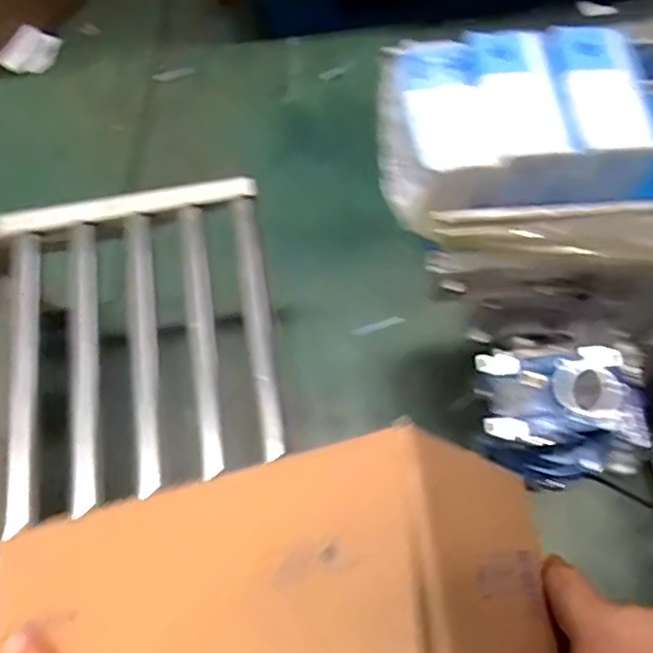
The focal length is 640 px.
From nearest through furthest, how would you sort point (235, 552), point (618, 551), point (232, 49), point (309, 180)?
point (235, 552), point (618, 551), point (232, 49), point (309, 180)

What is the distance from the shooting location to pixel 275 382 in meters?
0.86

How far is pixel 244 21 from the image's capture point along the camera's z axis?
5.146 feet

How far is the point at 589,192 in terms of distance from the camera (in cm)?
49.3

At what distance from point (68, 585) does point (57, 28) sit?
152.5 cm

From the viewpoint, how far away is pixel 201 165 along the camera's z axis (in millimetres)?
1576

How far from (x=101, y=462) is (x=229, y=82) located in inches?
38.27

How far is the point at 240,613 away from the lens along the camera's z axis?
0.39 m

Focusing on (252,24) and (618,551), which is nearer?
(618,551)

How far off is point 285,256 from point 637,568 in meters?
0.88

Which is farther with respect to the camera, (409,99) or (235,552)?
(409,99)

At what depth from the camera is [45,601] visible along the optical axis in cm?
45.8

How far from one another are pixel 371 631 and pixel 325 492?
76 mm

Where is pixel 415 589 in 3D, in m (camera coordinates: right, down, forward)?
(0.047, 0.134, 0.347)

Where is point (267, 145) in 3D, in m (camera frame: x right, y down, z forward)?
(-0.144, -0.447, 1.571)

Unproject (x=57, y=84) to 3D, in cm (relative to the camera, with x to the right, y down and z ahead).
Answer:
(-67.1, -61.3, 165.2)

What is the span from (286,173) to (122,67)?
0.53 meters

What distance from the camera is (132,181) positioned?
158.7 centimetres

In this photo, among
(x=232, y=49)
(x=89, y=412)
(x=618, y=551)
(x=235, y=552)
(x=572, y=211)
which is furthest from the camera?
(x=232, y=49)

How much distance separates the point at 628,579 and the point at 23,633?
936 mm

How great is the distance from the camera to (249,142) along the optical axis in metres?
1.56

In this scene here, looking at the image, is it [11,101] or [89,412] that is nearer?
[89,412]

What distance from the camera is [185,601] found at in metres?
0.41
